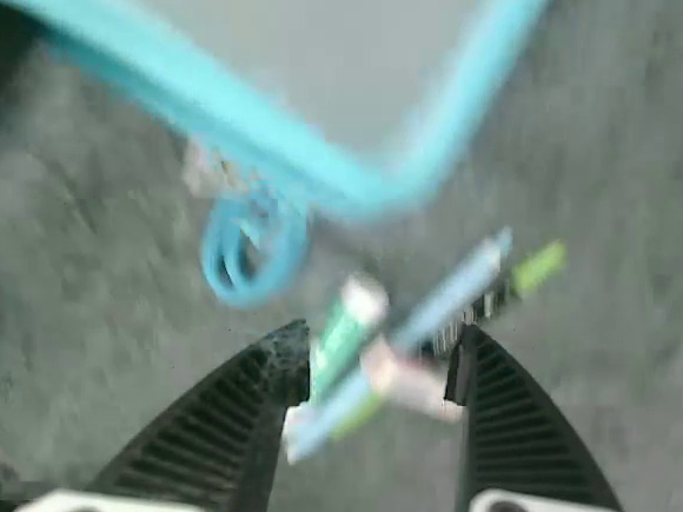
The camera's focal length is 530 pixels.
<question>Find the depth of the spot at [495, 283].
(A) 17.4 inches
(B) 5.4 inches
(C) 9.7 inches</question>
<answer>(C) 9.7 inches</answer>
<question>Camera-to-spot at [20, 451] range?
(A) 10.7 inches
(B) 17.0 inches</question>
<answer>(A) 10.7 inches</answer>
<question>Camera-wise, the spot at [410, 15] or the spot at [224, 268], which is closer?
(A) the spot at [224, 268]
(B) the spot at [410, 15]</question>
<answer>(B) the spot at [410, 15]</answer>
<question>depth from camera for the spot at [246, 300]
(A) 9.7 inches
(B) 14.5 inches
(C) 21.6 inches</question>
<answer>(A) 9.7 inches</answer>
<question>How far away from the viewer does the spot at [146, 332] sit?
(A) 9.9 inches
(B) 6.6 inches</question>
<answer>(A) 9.9 inches</answer>
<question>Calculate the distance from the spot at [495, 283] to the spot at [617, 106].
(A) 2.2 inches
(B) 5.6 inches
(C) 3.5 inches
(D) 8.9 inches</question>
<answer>(C) 3.5 inches</answer>
